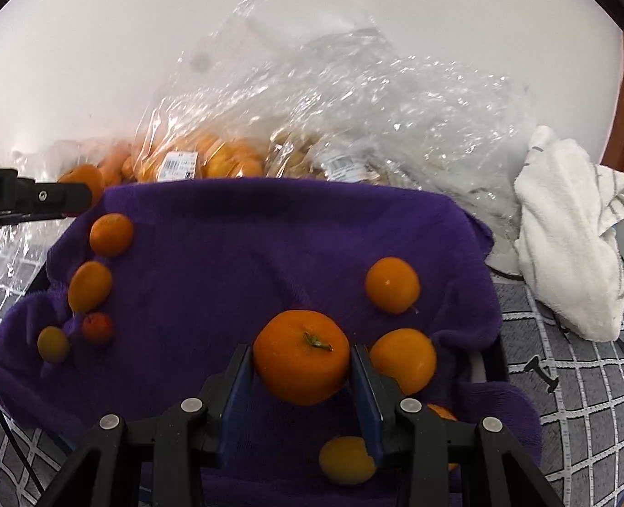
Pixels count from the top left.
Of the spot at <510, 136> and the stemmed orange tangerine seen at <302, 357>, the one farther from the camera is the spot at <510, 136>.
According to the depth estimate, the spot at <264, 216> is 0.220m from the camera.
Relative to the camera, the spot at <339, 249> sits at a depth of 0.203m.
